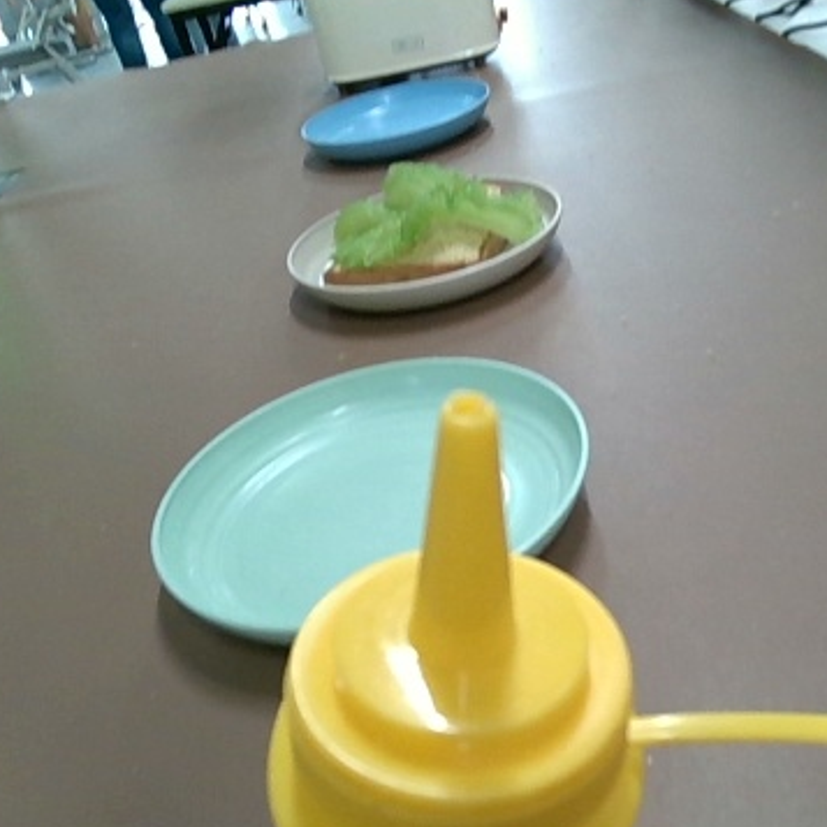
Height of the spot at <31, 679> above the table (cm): 0
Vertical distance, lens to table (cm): 25
